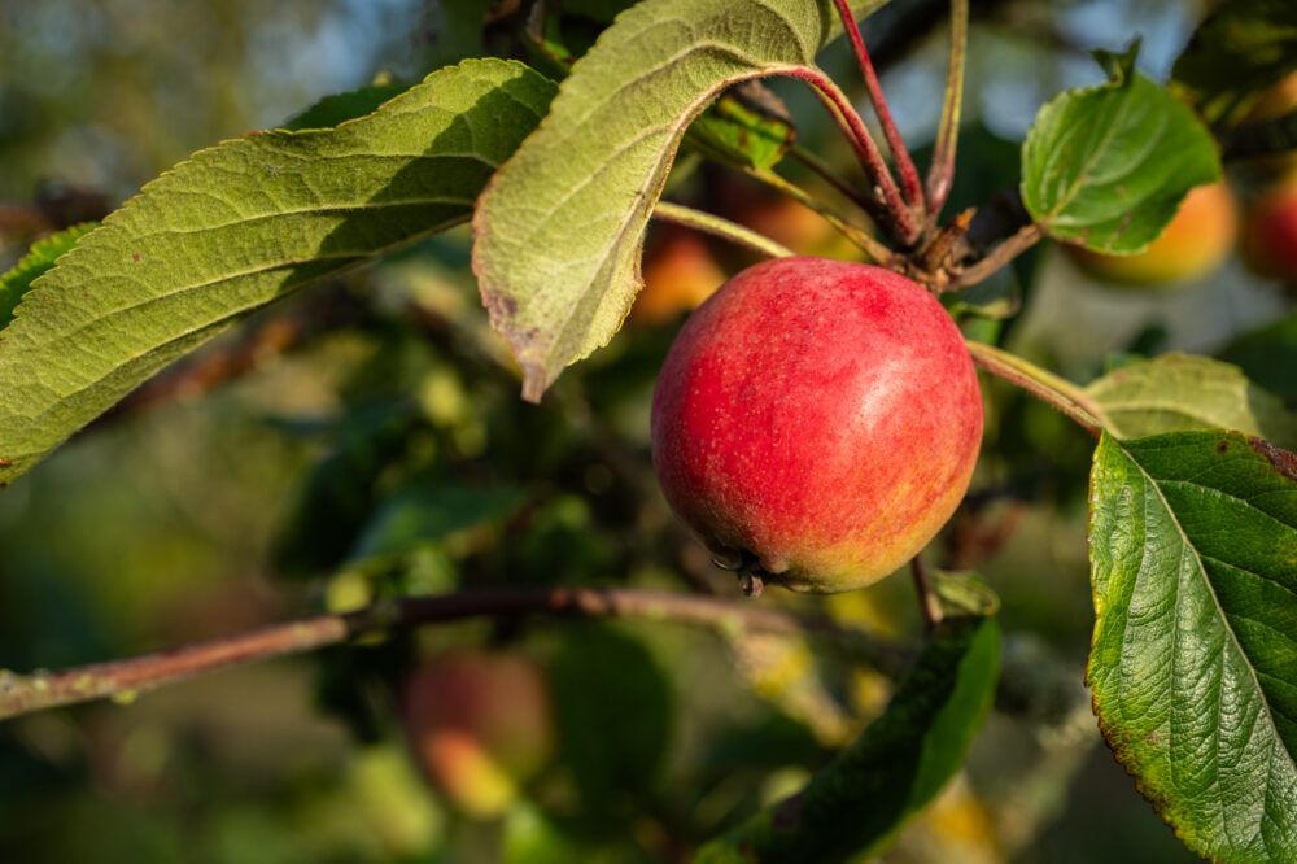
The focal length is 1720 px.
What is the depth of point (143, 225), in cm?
24.8
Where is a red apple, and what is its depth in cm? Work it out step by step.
Pixel: (816, 422)
Opposite edges: (743, 559), (896, 274)
Span in the image = sqrt((896 - 743)**2 + (559 - 274)**2) = 323 px
Physical span ~ 4.7 cm
Distance = focal length * physical span / span in the image = 1720 * 4.7 / 323 = 25.0 cm
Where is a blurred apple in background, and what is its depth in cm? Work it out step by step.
Pixel: (1175, 244)
Opposite edges: (1097, 278), (1237, 214)
Span in the image = sqrt((1237 - 1097)**2 + (278 - 214)**2) = 154 px
Physical span ~ 4.4 cm
Distance = focal length * physical span / span in the image = 1720 * 4.4 / 154 = 49.1 cm
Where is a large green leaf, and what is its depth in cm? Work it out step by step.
Pixel: (883, 760)
Opposite edges: (699, 862), (998, 651)
Span in the image = sqrt((998 - 699)**2 + (862 - 651)**2) = 366 px
Physical span ~ 6.2 cm
Distance = focal length * physical span / span in the image = 1720 * 6.2 / 366 = 29.1 cm
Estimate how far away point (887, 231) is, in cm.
28.1
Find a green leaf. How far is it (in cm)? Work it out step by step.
Pixel: (611, 716)
Opposite edges: (598, 623), (623, 815)
Span in the image = sqrt((623 - 598)**2 + (815 - 623)**2) = 194 px
Physical span ~ 4.9 cm
Distance = focal length * physical span / span in the image = 1720 * 4.9 / 194 = 43.4 cm
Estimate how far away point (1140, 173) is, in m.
0.296
